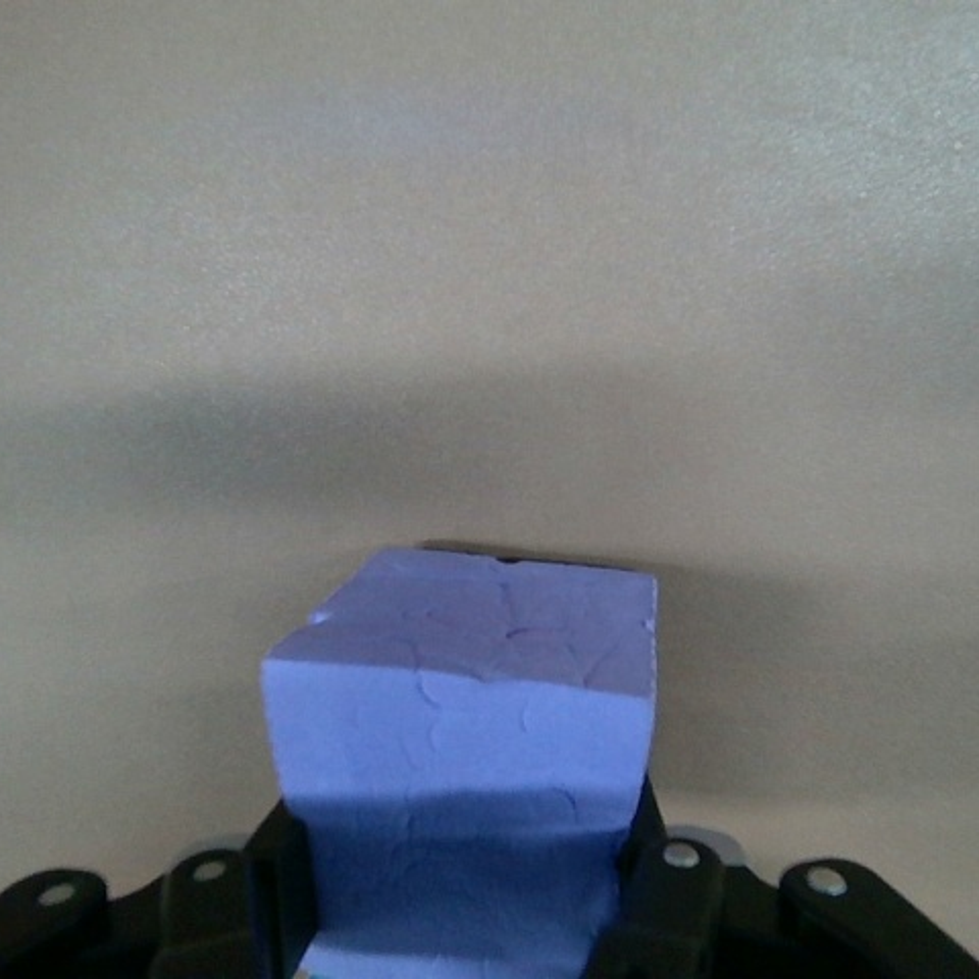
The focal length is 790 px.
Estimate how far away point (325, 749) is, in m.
0.124
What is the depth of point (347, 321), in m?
0.169
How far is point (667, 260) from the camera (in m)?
0.157
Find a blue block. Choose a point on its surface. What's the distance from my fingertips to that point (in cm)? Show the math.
Where the fingertips would meet: at (475, 780), depth ≈ 16.4 cm
Blue block: at (461, 702), depth ≈ 11.8 cm
Ahead = object depth − fingertip depth = 11.8 − 16.4 = -4.6 cm
Right of the fingertips ≈ 0.1 cm
Down from the fingertips ≈ -2.8 cm
Distance = √(ahead² + right² + down²) = √((-4.6)² + 0.1² + (-2.8)²) = 5.4 cm
